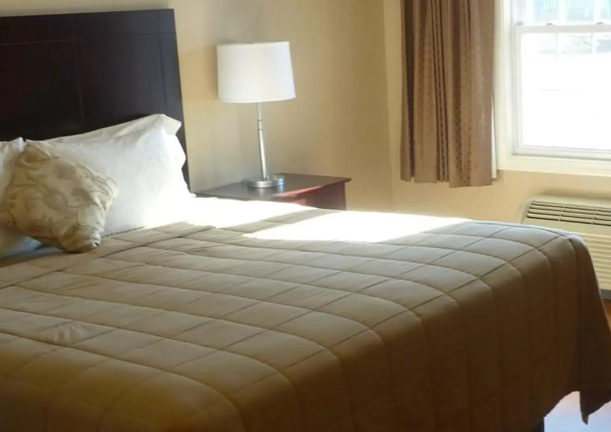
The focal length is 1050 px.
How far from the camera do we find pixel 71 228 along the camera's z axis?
3.61 m

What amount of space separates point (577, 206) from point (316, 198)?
1.32 meters

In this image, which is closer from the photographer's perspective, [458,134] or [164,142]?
[164,142]

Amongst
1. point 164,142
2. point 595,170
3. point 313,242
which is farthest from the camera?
point 595,170

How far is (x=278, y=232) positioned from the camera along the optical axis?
3.78 meters

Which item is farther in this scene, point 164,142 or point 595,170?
point 595,170

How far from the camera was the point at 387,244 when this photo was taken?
3.43 m

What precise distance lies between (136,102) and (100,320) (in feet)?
6.11

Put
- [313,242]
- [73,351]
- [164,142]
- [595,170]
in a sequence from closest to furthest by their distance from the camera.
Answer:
[73,351] < [313,242] < [164,142] < [595,170]

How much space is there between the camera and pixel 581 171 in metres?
5.26

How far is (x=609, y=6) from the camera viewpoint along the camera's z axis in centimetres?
512

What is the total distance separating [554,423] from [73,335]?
182 cm

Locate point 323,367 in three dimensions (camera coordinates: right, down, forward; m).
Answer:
(0.04, 0.36, 2.47)

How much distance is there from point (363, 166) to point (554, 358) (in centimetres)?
257

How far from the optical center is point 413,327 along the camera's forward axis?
273 centimetres

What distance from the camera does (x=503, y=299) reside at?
9.99 ft

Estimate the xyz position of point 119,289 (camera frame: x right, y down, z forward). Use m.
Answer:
(-0.55, 0.22, 3.14)

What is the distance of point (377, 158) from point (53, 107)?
7.04 ft

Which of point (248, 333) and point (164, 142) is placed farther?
point (164, 142)

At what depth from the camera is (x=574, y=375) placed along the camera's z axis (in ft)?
11.3

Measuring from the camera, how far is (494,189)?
5.57 meters

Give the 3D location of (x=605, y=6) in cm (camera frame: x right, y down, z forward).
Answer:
(147, -103, 513)

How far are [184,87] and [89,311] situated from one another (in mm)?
2042
